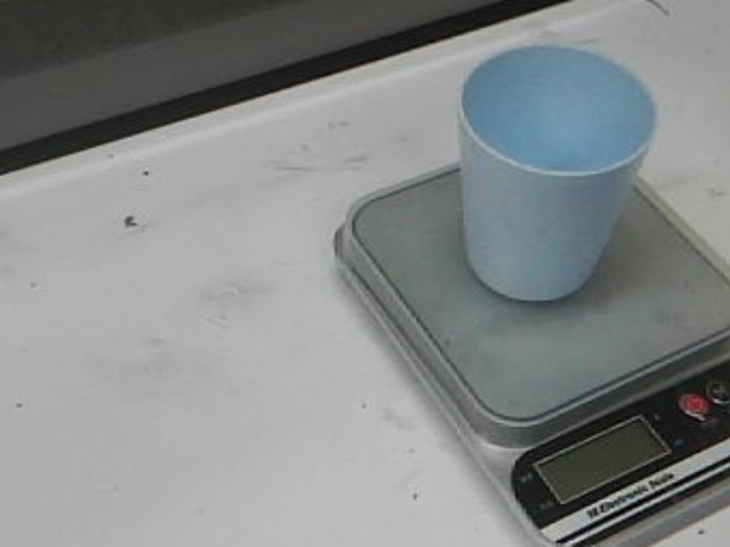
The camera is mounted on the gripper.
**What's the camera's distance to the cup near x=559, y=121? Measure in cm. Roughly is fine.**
44 centimeters.

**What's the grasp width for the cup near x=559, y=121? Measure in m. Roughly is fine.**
0.07 meters.

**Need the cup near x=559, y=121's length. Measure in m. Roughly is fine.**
0.10 meters.

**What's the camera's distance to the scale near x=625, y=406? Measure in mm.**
438 millimeters.

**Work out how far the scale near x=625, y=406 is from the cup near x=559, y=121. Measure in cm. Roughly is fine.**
12 centimeters.

